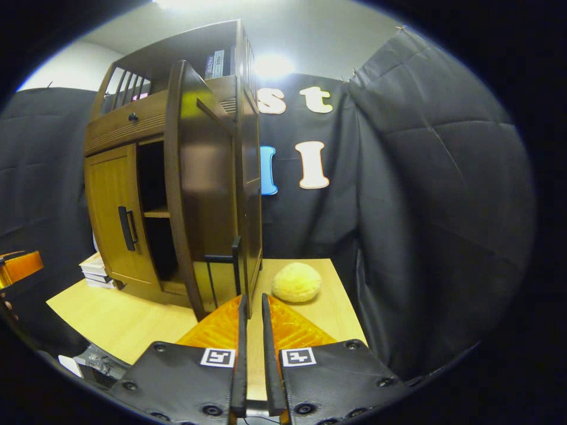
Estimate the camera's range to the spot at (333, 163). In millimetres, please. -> 1082 millimetres.
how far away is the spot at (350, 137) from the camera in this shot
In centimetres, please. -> 104.4 centimetres.
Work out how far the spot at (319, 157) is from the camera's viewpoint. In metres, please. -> 1.069 metres.
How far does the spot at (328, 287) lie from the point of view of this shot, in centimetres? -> 68.8 centimetres.
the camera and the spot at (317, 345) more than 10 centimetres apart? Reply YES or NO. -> NO.
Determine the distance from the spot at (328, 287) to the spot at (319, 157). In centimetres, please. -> 79.8 centimetres.
